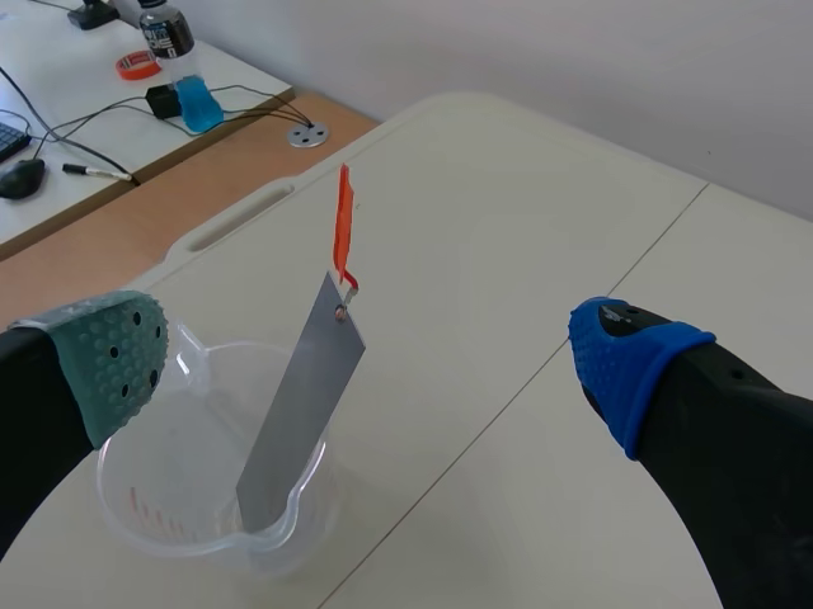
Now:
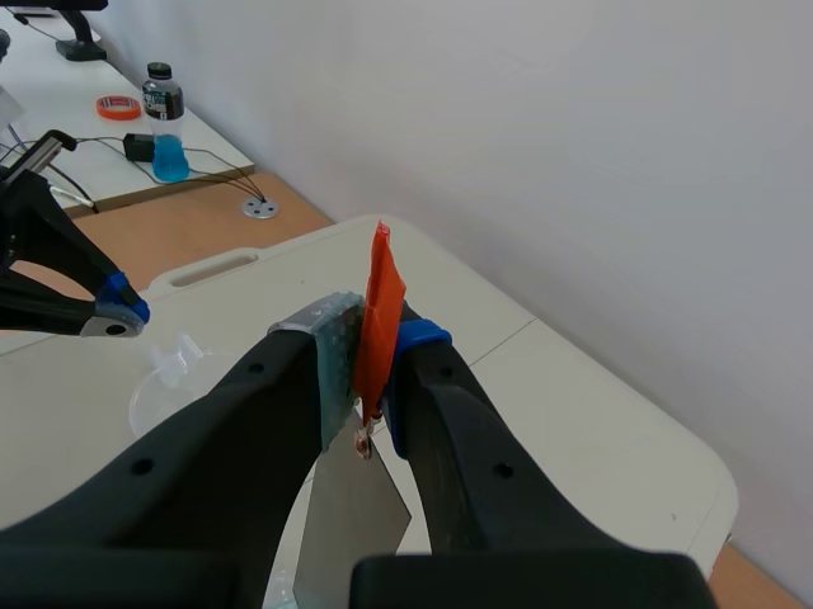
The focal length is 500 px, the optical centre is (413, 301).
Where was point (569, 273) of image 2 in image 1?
[739, 107]
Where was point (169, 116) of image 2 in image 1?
[178, 50]
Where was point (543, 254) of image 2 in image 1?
[690, 90]
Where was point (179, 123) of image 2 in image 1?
[193, 58]
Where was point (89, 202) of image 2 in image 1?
[127, 175]
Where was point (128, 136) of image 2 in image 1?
[150, 91]
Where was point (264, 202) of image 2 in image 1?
[312, 127]
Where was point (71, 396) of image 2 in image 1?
hidden
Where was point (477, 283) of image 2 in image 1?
[603, 153]
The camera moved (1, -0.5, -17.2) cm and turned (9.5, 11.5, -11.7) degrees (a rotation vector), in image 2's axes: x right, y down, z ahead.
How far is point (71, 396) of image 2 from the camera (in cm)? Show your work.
Match in image 1: hidden, so can't triangulate
Depth ≈ 41.7 cm
